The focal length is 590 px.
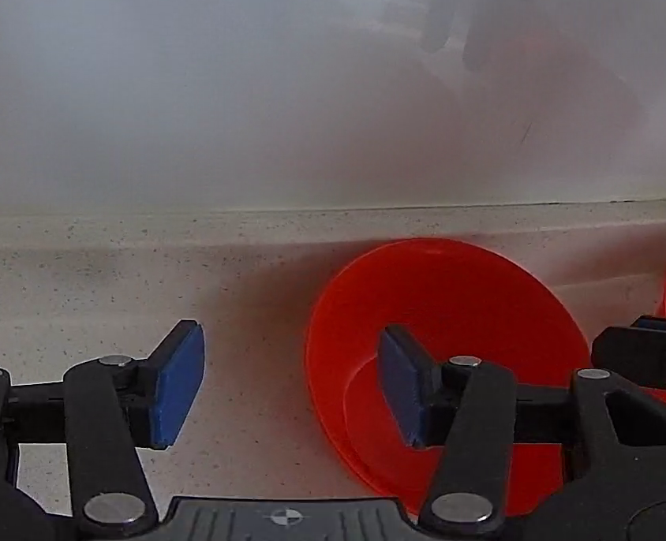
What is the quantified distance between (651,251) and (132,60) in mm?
339

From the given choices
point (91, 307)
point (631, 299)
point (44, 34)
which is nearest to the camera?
point (44, 34)

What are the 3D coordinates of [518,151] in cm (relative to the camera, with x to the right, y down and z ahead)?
(10.5, -6.5, 31.1)

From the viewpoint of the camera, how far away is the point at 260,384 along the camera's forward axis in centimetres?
25.0

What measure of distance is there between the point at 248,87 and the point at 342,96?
44 millimetres

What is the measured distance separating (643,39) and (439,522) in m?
0.290

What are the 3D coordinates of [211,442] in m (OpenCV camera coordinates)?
(-0.049, 0.071, 0.230)

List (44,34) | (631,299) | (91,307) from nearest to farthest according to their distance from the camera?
(44,34) → (91,307) → (631,299)

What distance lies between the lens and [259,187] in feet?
0.957

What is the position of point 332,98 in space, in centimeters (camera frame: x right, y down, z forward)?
(0.0, -7.8, 25.8)

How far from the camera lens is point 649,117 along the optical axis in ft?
1.012

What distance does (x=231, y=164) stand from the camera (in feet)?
0.908

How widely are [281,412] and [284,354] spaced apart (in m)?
0.029

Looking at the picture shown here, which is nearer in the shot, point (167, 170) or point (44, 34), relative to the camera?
point (44, 34)

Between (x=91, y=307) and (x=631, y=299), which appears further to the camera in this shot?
(x=631, y=299)

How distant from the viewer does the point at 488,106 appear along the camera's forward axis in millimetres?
281

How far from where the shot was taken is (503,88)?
0.894ft

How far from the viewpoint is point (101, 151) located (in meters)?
0.252

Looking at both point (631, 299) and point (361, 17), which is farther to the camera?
point (631, 299)

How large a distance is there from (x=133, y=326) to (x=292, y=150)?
113mm

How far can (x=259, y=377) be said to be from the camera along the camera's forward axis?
253 millimetres

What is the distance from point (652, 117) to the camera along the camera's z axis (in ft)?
1.014

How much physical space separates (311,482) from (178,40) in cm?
18.8
